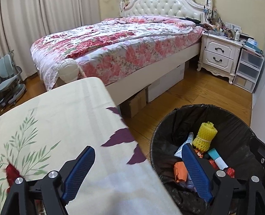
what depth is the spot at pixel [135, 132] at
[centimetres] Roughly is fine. 98 centimetres
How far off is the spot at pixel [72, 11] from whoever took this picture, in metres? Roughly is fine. 2.10 metres
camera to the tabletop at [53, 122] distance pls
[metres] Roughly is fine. 0.22 metres
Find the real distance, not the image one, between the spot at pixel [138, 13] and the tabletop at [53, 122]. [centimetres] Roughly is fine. 266 centimetres
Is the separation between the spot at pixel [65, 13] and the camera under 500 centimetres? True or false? true
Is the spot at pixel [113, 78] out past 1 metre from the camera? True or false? false
